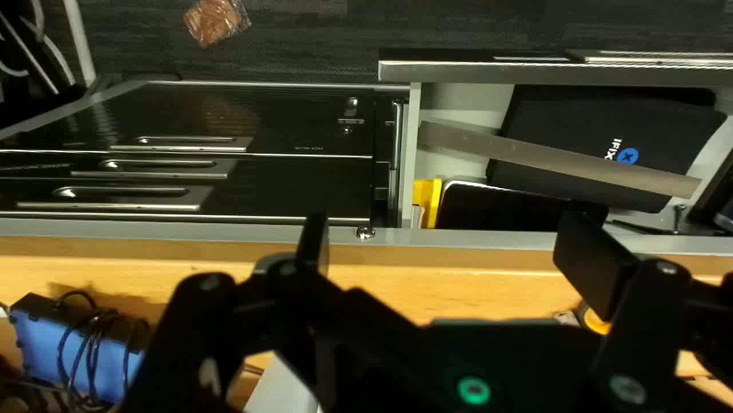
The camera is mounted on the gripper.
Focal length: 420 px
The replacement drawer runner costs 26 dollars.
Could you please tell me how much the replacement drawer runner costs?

It costs 26 dollars.

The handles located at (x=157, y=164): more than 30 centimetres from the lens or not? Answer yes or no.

Yes.

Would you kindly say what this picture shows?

It shows a black robotic gripper over a wooden surface, next to a dark cabinet and an open drawer with several items inside.

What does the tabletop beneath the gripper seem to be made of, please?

Light-coloured wood

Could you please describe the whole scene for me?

A black robotic gripper is in the foreground above a light wooden surface, with a blue object and some black cables at one side. Beyond it is a dark cabinet with metal handles and an open drawer holding a black item with white lettering and a flat strip. A small clear packet with orange-brown contents lies on the dark floor.

